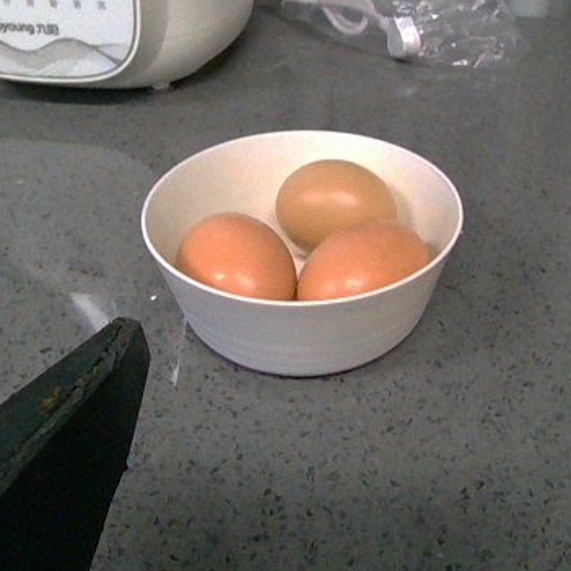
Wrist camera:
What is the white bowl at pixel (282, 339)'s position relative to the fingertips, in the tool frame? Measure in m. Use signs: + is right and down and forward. (-0.029, 0.075, 0.081)
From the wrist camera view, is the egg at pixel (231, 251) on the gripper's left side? yep
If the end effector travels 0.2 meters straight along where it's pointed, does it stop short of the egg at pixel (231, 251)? nope
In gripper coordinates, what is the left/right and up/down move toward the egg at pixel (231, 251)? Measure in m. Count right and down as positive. (-0.048, 0.062)
